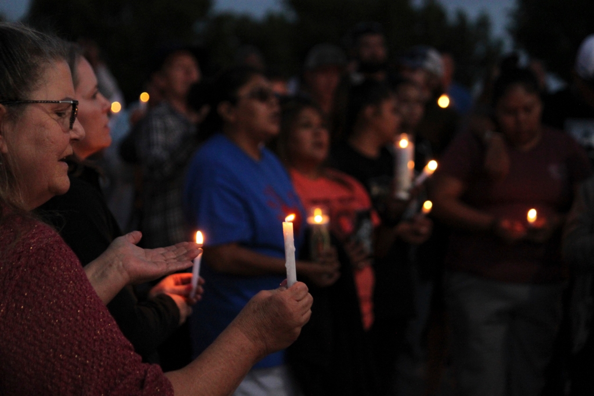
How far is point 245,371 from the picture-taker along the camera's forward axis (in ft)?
5.51

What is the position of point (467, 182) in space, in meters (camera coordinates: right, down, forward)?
(1.03, -0.10, 4.02)

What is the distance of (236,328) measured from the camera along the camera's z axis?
168 cm

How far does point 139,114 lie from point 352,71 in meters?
2.54

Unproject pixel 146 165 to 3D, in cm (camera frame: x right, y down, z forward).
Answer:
(-101, -22, 447)

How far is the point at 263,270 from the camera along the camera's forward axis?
3.01m

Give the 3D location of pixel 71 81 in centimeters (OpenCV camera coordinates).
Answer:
(-57, -29, 167)

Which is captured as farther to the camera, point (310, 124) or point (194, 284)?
point (310, 124)

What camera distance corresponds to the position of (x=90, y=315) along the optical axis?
140 cm

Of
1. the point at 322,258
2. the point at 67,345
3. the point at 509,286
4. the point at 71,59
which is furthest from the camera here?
the point at 509,286

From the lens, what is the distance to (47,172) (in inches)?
60.2

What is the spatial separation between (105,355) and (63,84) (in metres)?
0.66

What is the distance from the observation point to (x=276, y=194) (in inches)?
126

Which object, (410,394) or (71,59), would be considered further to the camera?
(410,394)

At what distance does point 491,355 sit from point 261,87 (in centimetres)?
197

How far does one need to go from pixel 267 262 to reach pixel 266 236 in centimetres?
13

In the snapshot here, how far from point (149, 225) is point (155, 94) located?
1349mm

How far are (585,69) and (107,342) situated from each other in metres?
3.47

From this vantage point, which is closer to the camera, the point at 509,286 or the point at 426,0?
the point at 509,286

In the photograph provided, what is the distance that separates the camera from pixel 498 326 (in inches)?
149

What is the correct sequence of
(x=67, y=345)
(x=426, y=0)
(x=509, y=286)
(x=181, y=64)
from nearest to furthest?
(x=67, y=345) < (x=509, y=286) < (x=181, y=64) < (x=426, y=0)

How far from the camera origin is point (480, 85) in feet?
18.5

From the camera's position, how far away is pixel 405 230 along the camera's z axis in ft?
13.6
